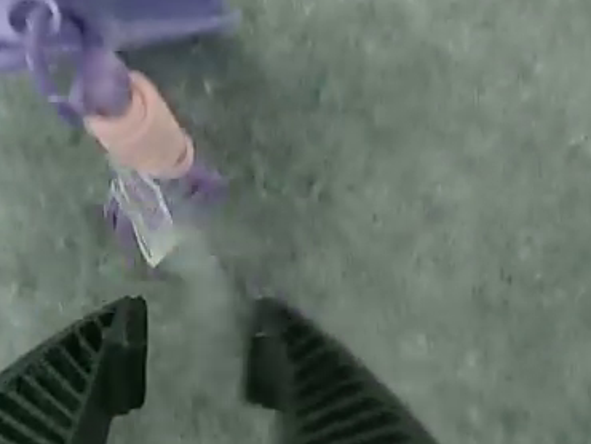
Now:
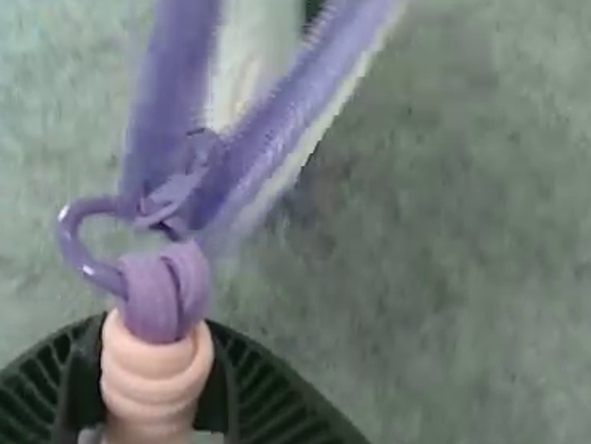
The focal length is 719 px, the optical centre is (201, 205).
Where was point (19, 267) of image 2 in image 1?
[13, 271]
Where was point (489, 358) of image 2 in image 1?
[483, 266]
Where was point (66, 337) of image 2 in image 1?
on the gripper
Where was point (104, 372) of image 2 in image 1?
moved
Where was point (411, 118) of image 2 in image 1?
[373, 22]
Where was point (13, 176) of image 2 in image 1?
out of view
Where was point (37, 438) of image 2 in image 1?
on the gripper
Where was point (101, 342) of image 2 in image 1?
on the gripper
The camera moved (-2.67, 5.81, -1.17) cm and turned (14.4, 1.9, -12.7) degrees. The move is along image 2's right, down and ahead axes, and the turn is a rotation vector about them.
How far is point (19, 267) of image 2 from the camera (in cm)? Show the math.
Match in image 1: (13, 271)
Lens distortion: small
With the camera's turn undone = (13, 271) rotated by (-14.4, -1.9, 12.7) degrees = (-54, 412)
Shift in y = 412 - 267 = 145 px
Pixels from centre = 412 - 205 = 207 px
Depth = (focal length * move down - pixels from centre * move ahead) / shift = (719 * 5.81 - 207 * (-1.17)) / 145 = (4177.39 - (-242.19)) / 145 = 4419.58 / 145 = 30.5 cm
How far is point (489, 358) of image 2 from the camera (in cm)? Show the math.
Match in image 1: (483, 266)
Lens distortion: small
With the camera's turn undone = (483, 266) rotated by (-14.4, -1.9, 12.7) degrees = (432, 516)
Shift in y = 516 - 358 = 158 px
Pixels from centre = 516 - 205 = 311 px
Depth = (focal length * move down - pixels from centre * move ahead) / shift = (719 * 5.81 - 311 * (-1.17)) / 158 = (4177.39 - (-363.87)) / 158 = 4541.26 / 158 = 28.7 cm
